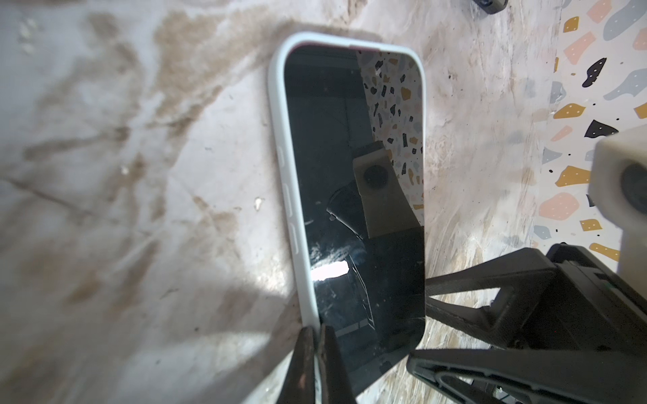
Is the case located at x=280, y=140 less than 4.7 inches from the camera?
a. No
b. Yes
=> b
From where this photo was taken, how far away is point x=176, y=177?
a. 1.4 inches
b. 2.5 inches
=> b
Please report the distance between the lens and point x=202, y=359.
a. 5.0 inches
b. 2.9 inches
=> b
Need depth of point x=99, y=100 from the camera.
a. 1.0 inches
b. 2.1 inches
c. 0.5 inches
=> b
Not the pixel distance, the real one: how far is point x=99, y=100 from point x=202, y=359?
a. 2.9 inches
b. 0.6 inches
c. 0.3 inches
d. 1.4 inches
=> a
